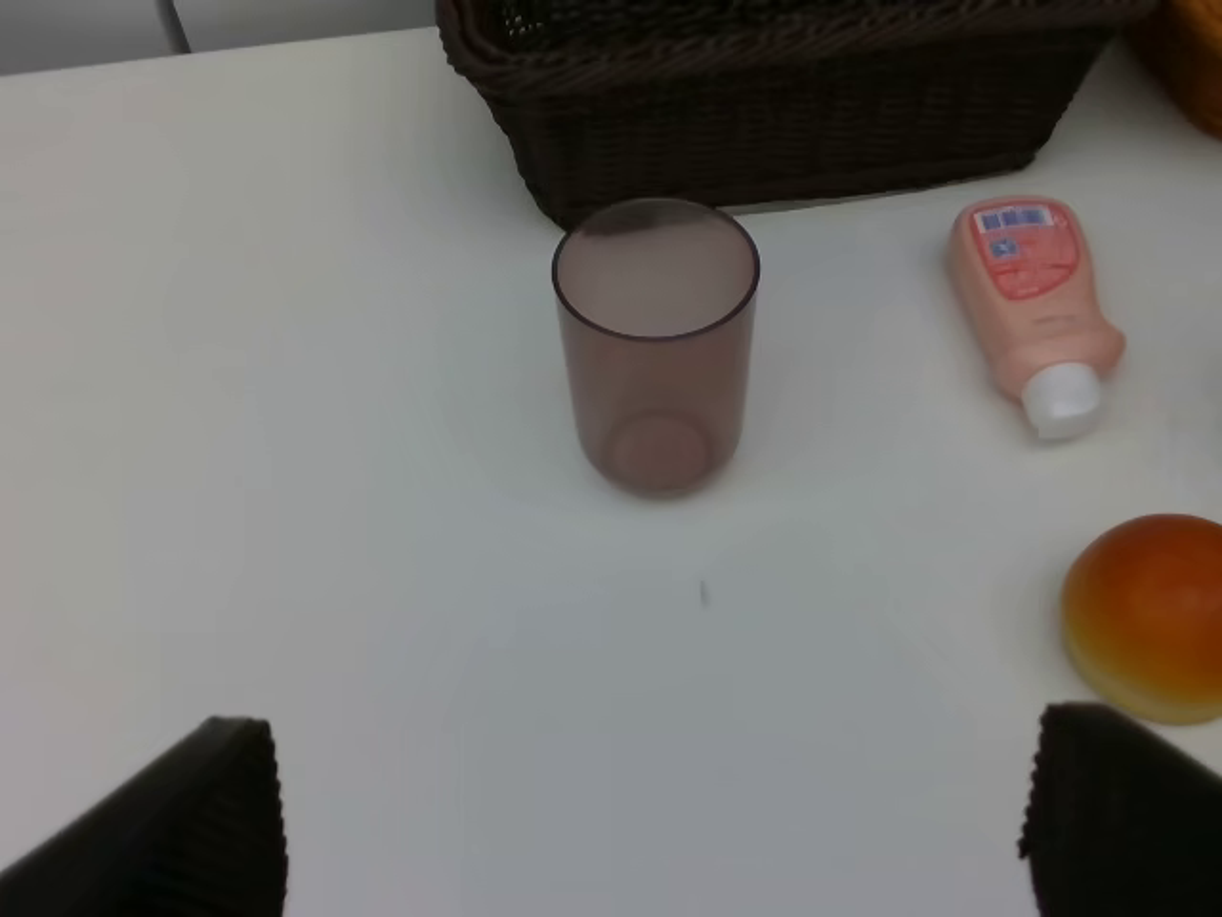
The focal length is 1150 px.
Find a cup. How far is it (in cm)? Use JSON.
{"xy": [655, 344], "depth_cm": 35.7}
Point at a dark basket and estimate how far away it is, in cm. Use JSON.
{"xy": [762, 96], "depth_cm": 46.7}
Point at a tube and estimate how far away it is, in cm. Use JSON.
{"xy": [1033, 306], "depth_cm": 44.3}
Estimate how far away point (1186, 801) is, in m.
0.096
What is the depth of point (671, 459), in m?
0.411
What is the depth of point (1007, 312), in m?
0.447
